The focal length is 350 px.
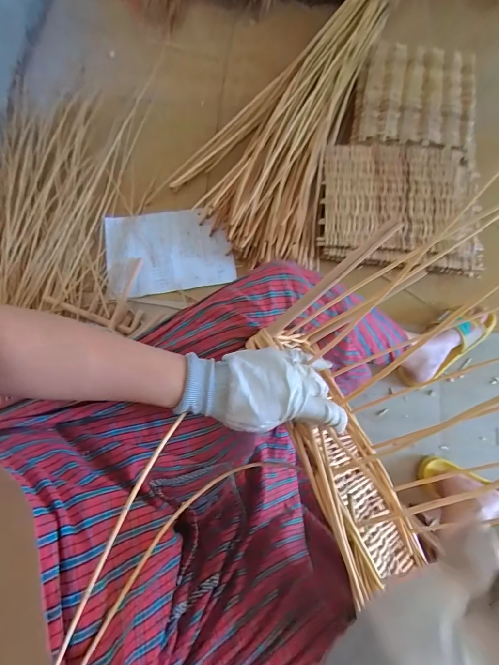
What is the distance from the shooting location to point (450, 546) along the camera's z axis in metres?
0.272

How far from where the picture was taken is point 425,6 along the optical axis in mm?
986

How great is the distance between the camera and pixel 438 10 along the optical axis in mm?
990

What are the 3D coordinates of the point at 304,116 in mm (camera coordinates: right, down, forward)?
(139, -542, 882)

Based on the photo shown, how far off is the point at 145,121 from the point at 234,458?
942mm

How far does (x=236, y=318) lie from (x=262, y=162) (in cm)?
57.2

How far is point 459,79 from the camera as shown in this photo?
87.4 centimetres

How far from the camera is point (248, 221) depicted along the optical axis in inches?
32.60

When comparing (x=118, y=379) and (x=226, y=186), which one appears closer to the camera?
(x=118, y=379)

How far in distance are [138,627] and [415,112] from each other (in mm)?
1118

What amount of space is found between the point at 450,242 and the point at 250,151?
20.44 inches

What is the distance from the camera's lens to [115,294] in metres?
0.847

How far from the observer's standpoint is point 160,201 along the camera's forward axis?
3.076 feet

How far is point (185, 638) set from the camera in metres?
0.364

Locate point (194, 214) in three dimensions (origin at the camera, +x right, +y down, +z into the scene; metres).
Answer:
(-0.139, -0.296, 0.884)

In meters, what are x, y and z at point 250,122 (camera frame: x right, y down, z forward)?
(0.002, -0.545, 0.915)

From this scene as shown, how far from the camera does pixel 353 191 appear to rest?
819mm

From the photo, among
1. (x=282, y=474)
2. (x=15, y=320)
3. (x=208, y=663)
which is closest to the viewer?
(x=15, y=320)

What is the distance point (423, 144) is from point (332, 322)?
0.641 meters

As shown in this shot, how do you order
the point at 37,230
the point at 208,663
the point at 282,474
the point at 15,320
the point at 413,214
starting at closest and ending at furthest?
the point at 15,320
the point at 208,663
the point at 282,474
the point at 413,214
the point at 37,230

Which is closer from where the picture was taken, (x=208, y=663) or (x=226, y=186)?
(x=208, y=663)

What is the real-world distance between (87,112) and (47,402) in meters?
0.909

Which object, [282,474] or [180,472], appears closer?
[180,472]
